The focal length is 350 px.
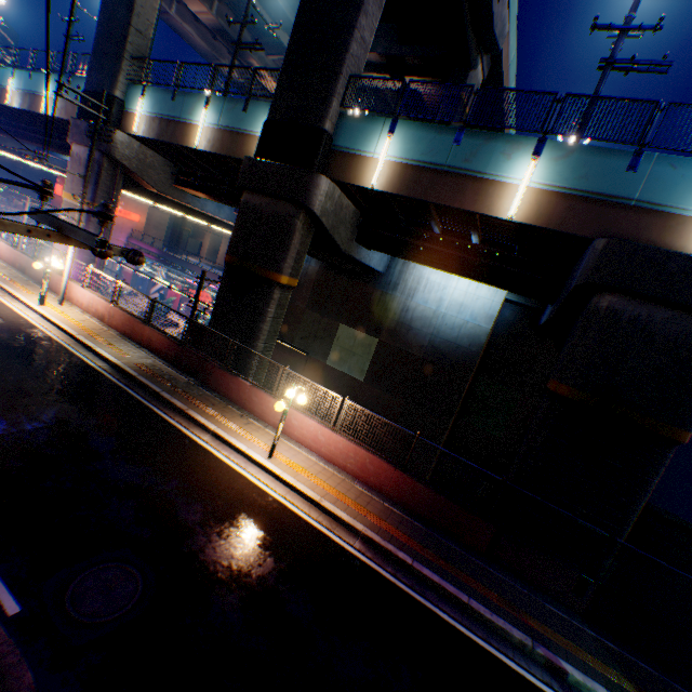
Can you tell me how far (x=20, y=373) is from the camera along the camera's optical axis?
1061 cm

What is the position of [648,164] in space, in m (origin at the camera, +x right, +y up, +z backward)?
(8.39, 5.03, -9.61)

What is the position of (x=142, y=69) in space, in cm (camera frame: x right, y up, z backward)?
(-1143, 1549, -1941)

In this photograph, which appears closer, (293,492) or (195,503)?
(195,503)

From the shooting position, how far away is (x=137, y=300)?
47062 mm

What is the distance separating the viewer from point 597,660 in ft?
24.4

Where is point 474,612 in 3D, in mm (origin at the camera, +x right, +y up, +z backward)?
(2842, -5913, -7676)

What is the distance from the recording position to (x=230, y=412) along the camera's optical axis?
12438 mm

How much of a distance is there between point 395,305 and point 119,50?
20421 mm

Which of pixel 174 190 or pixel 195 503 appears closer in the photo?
pixel 195 503

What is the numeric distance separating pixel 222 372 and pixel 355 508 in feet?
23.7

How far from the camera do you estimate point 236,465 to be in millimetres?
9945

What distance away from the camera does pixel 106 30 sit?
18859 millimetres

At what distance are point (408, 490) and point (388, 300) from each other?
547 inches

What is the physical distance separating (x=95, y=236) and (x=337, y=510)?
8585 millimetres

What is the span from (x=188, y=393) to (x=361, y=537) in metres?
7.99

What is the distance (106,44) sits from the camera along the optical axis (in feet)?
61.9

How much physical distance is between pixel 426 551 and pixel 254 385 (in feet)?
25.0

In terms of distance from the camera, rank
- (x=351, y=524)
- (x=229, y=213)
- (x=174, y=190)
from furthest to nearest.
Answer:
(x=229, y=213) > (x=174, y=190) > (x=351, y=524)

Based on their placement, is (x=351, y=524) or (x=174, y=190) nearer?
(x=351, y=524)

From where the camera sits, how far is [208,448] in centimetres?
1028

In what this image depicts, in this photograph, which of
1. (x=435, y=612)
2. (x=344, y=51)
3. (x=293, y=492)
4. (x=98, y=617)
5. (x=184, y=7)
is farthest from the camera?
(x=184, y=7)

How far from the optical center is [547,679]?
682cm
